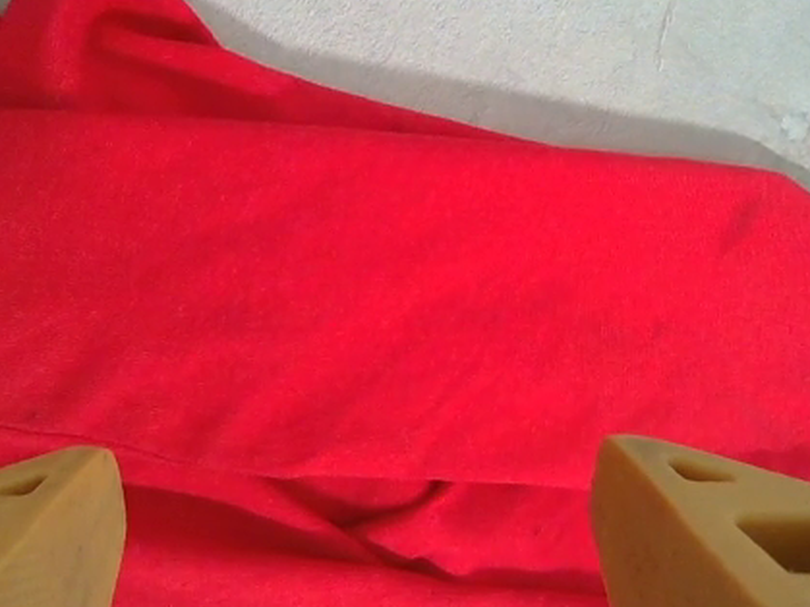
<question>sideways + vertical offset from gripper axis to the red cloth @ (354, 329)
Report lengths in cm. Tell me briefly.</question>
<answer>It's 0.1cm right and 3.0cm down in the gripper's frame.</answer>
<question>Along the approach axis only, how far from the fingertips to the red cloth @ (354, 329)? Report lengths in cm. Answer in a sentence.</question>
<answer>In the pointing direction, the distance still to close between the jaws and the red cloth @ (354, 329) is 7.2cm.</answer>
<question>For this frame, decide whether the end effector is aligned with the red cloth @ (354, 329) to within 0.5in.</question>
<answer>no</answer>
